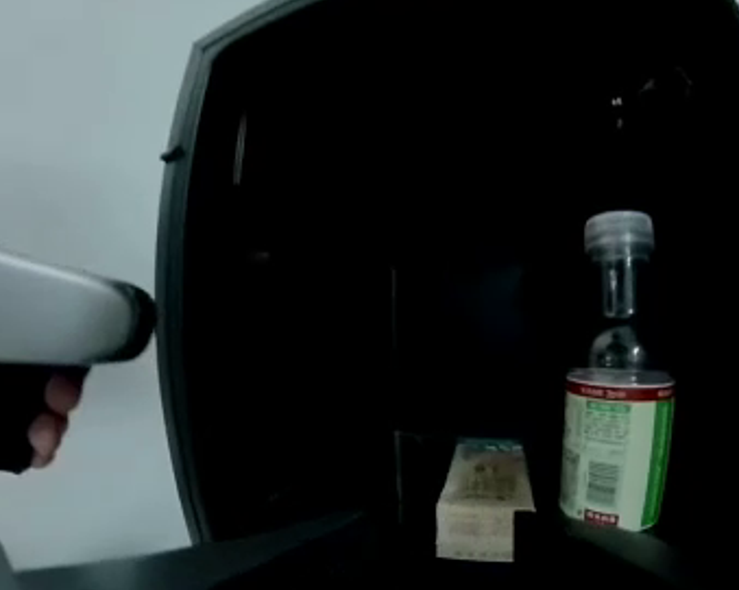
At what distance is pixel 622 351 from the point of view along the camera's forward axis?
133 millimetres

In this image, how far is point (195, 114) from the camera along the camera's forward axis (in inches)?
8.74

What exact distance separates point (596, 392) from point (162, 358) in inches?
10.53

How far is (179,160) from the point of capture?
22.2 cm

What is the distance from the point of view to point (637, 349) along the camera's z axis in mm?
128

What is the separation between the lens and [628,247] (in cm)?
14.0

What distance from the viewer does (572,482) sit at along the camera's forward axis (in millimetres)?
134

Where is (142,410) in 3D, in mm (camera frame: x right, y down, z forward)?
(-397, 178, 510)

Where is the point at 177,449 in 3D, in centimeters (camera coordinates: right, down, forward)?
(-13.8, 10.0, 20.5)

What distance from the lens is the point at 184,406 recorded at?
0.668 feet

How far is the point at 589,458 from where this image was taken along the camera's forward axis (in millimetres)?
128

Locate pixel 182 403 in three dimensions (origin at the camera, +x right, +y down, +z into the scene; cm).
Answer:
(-12.7, 6.7, 20.4)

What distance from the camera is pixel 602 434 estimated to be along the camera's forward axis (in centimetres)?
12.5
